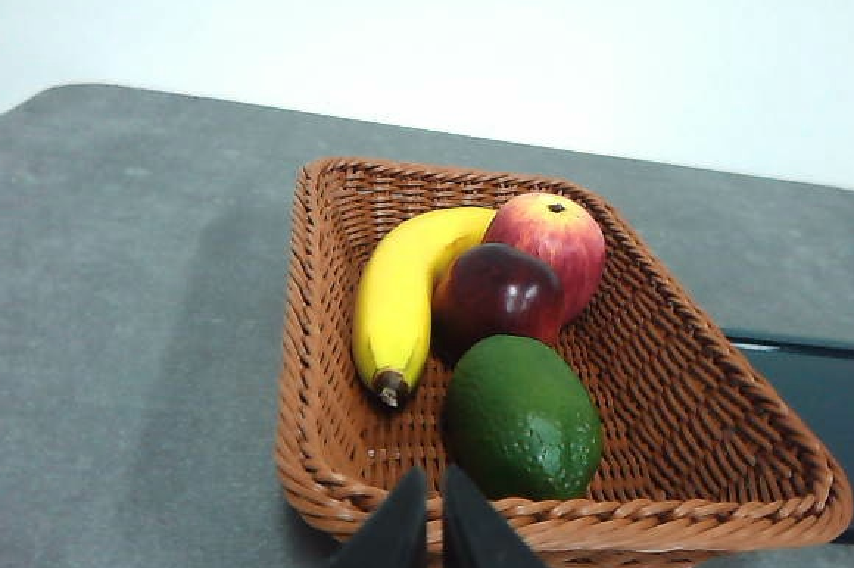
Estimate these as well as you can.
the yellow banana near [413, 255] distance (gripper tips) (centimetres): 23.3
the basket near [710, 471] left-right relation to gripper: right
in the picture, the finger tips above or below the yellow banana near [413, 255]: below
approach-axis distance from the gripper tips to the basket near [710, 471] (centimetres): 13.0
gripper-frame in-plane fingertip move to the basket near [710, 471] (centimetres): 11.1 to the right, then 8.0 down
